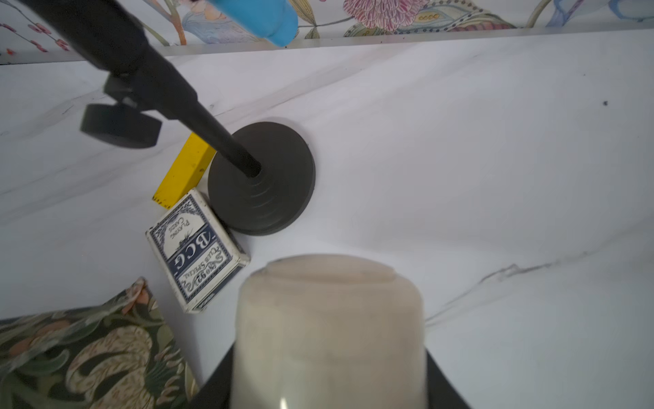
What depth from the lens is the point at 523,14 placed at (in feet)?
0.780

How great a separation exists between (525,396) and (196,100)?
275 millimetres

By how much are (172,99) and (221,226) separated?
125 millimetres

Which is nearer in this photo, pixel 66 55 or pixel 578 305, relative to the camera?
pixel 578 305

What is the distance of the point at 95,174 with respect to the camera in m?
0.278

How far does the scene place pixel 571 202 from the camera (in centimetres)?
18.4

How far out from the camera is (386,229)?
0.203 m

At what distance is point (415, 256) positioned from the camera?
193 millimetres

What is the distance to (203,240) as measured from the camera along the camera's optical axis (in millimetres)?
209

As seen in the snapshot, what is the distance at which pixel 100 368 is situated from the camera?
0.145 meters

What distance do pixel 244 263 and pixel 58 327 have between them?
0.118 metres

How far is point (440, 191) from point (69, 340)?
0.284 meters

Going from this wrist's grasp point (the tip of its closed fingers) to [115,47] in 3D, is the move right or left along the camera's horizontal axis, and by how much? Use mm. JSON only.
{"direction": "left", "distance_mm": 78}

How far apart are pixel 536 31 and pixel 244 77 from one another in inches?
12.89

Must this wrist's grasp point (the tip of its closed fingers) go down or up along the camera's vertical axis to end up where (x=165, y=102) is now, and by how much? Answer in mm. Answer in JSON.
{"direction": "up", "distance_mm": 91}

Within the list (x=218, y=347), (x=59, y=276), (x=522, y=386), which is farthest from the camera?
(x=59, y=276)

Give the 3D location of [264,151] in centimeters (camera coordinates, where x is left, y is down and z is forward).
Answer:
(5.4, -4.1, 22.6)

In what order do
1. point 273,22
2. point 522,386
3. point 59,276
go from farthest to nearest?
point 59,276 > point 522,386 > point 273,22

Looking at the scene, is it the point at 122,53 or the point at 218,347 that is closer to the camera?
the point at 122,53

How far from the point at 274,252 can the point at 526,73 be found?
0.289m

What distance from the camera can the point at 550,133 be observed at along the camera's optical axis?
0.201 meters

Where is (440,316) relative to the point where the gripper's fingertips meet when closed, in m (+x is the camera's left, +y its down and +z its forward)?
(-0.094, 0.037, 0.083)

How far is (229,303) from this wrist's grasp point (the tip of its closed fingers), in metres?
0.146

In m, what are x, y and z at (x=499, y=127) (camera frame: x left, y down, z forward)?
(-0.165, -0.058, 0.210)

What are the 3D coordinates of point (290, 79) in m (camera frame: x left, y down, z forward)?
(0.033, -0.126, 0.266)

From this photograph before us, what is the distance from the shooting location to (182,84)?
0.111 meters

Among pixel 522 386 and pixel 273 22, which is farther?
pixel 522 386
